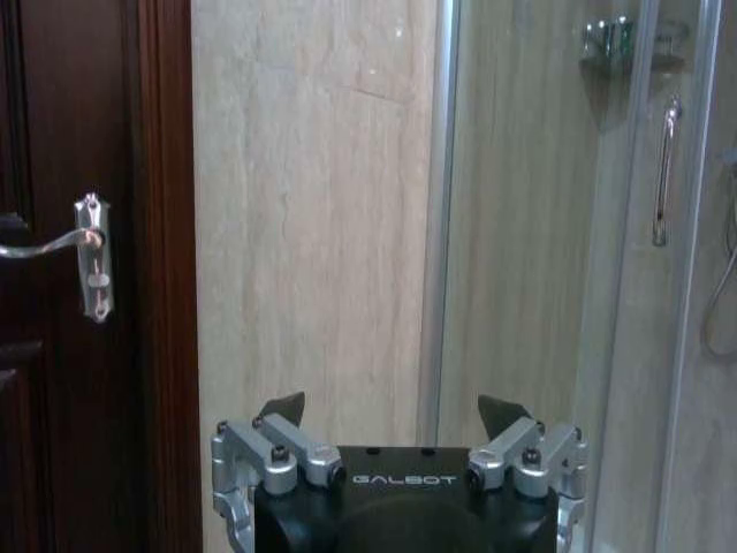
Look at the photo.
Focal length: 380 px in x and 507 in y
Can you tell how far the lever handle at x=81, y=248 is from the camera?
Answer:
approx. 21.4 inches
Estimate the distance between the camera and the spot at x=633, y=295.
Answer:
approx. 22.1 inches
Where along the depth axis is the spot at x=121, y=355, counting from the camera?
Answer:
approx. 23.4 inches
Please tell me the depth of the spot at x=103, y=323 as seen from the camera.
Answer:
approx. 22.7 inches
